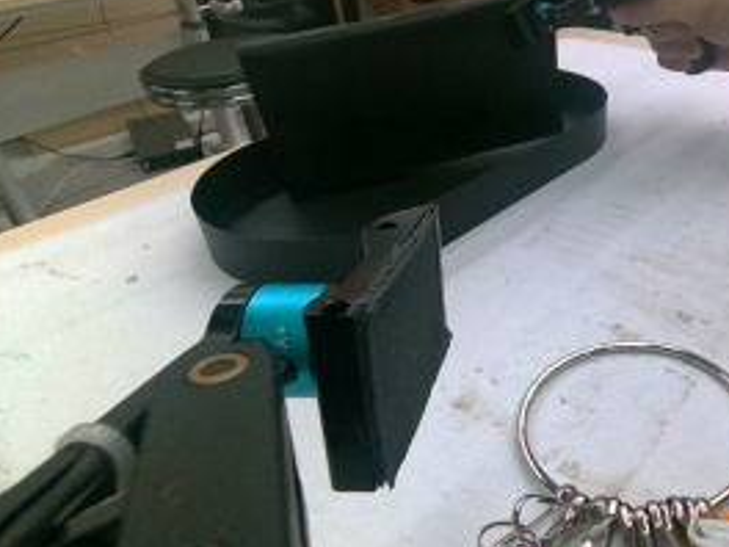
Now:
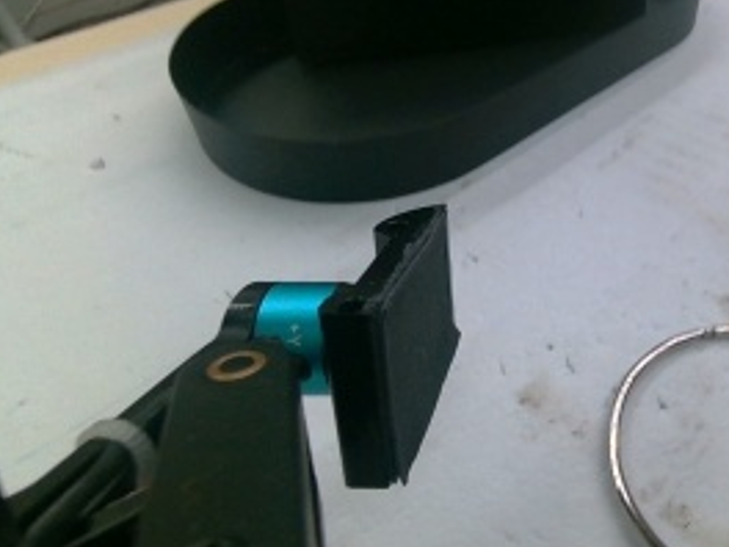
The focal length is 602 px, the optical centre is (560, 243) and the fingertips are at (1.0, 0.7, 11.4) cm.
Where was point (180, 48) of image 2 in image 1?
[201, 186]
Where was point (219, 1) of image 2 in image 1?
[230, 154]
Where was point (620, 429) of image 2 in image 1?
[527, 417]
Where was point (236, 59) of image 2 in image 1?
[243, 195]
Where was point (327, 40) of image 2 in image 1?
[312, 174]
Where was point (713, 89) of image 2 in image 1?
[616, 186]
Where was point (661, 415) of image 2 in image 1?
[562, 407]
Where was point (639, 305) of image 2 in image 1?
[548, 336]
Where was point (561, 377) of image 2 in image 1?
[487, 388]
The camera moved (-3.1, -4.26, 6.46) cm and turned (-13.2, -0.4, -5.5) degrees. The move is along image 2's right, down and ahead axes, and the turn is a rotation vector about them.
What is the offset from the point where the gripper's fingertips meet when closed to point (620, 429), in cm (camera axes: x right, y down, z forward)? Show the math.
Match in image 1: (527, 417)
Lens distortion: small
Corrected for the turn = (527, 417) rotated by (13.2, 0.4, 5.5) degrees = (523, 270)
Parallax in y = 270 − 429 = -159 px
Pixels from centre = 270 − 243 = 27 px
Depth = (focal length × move down − pixels from centre × move ahead) ÷ parallax = (602 × (-4.26) − 27 × 6.46) ÷ (-159) = (-2564.52 − 174.42) ÷ (-159) = -2738.94 ÷ (-159) = 17.2 cm
Right of the camera = (x − centre x) × depth ÷ focal length = (620 − 560) × 17.2 ÷ 602 = 1.7 cm
Down from the camera = (y − centre y) × depth ÷ focal length = (429 − 243) × 17.2 ÷ 602 = 5.3 cm
Offset = (right, down, depth) − fingertips = (1.7, 5.3, 17.2) − (1.0, 0.7, 11.4) = (0.7, 4.6, 5.8) cm
Between the fingers? no
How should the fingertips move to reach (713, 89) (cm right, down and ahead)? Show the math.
Match in image 1: (616, 186)
Lens distortion: small
Corrected for the turn = (616, 186) rotated by (13.2, 0.4, 5.5) degrees = (635, 47)
Parallax in x = 635 − 713 = -78 px
Pixels from centre = 635 − 560 = 75 px
Depth = (focal length × move right − pixels from centre × move ahead) ÷ parallax = (602 × (-3.1) − 75 × 6.46) ÷ (-78) = (-1866.2 − 484.5) ÷ (-78) = -2350.7 ÷ (-78) = 30.1 cm
Right of the camera = (x − centre x) × depth ÷ focal length = (713 − 560) × 30.1 ÷ 602 = 7.7 cm
Down from the camera = (y − centre y) × depth ÷ focal length = (89 − 243) × 30.1 ÷ 602 = -7.7 cm
Offset = (right, down, depth) − fingertips = (7.7, -7.7, 30.1) − (1.0, 0.7, 11.4) = (6.7, -8.4, 18.7) cm
Between the fingers? no
